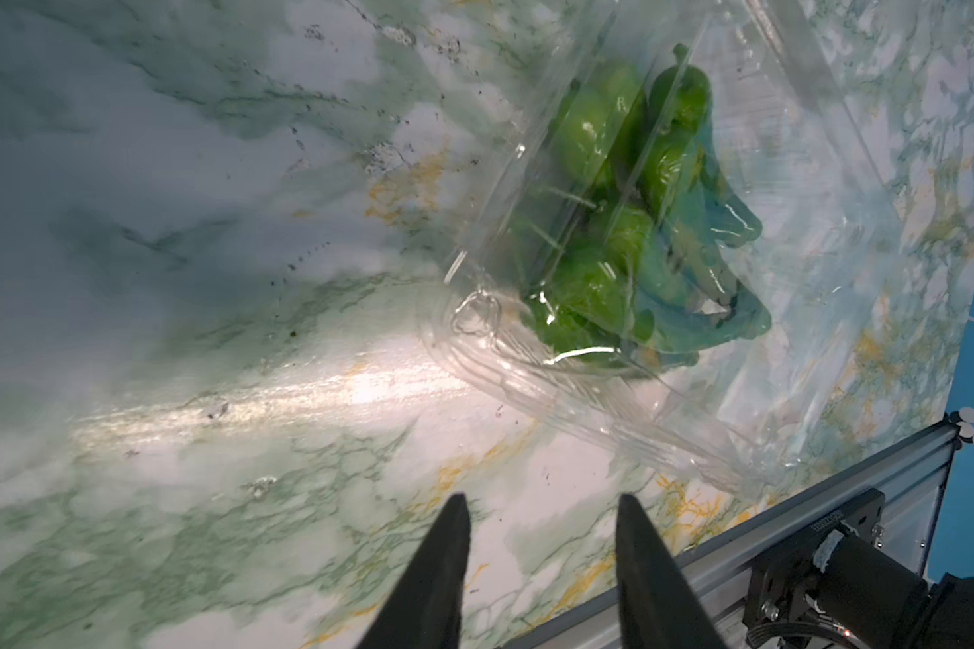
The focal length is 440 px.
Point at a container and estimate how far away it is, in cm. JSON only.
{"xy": [678, 251], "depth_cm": 17.6}
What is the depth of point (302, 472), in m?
0.15
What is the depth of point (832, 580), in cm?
34.8
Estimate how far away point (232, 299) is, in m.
0.13
